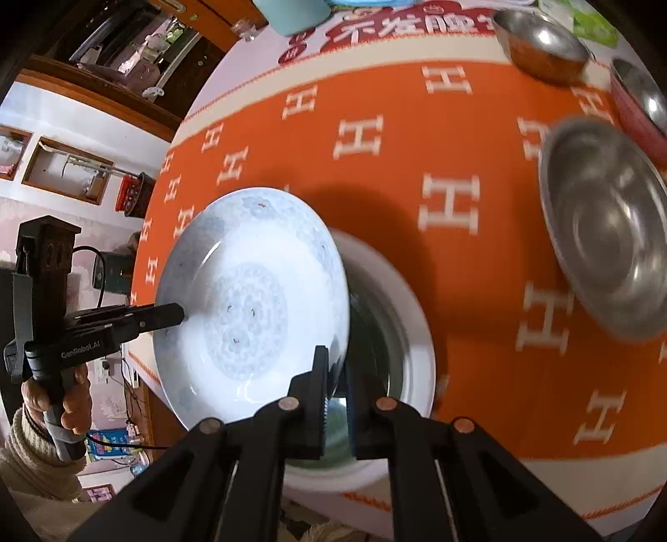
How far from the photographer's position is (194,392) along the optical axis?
0.559 ft

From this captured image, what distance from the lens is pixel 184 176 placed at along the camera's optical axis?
345mm

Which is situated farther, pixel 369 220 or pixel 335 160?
pixel 335 160

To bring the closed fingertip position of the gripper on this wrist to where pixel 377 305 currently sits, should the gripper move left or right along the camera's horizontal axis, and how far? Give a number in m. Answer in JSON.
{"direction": "right", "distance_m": 0.027}

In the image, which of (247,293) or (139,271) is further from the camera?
(139,271)

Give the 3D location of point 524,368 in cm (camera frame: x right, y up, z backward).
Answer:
(12.9, -5.6, -13.2)

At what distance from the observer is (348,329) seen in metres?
0.11

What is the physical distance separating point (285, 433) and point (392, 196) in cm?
17.8

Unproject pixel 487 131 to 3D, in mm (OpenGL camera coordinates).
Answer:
(129, 131, -156)

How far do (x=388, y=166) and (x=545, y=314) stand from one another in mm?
168

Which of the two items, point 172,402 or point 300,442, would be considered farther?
point 172,402

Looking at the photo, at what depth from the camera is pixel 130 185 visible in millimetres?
917

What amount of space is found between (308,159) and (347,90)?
0.332 ft

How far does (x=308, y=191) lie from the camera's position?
0.734 ft

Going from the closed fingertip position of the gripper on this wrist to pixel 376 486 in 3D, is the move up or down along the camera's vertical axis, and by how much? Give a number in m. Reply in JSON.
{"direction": "down", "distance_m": 0.131}

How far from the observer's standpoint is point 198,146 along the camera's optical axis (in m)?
0.34

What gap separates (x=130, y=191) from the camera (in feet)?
3.04

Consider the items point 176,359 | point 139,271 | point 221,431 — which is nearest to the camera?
point 221,431

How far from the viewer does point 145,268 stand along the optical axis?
37.1cm

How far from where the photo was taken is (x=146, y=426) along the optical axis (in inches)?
41.30

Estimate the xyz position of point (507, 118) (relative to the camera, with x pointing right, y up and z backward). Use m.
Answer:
(0.151, 0.148, -0.147)

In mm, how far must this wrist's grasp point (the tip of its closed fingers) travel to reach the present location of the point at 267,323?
55

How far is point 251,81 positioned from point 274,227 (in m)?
0.37

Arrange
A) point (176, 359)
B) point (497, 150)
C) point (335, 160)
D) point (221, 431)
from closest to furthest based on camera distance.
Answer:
1. point (221, 431)
2. point (497, 150)
3. point (176, 359)
4. point (335, 160)

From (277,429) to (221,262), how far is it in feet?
0.49

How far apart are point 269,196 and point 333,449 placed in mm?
191

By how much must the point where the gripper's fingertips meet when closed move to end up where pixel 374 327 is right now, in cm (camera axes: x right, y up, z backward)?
(2.5, 0.9, -3.7)
